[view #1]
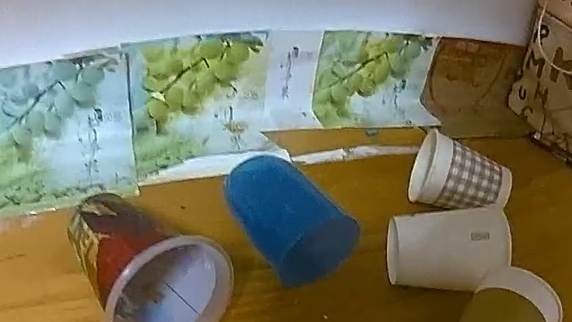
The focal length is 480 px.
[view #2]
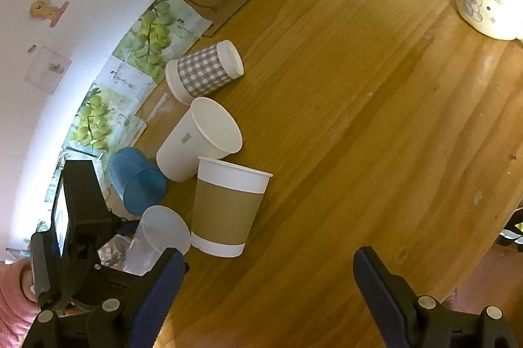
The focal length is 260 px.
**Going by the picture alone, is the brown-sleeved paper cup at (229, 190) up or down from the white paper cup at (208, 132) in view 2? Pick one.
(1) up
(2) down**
(2) down

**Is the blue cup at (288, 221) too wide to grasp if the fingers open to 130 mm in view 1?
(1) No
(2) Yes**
(1) No

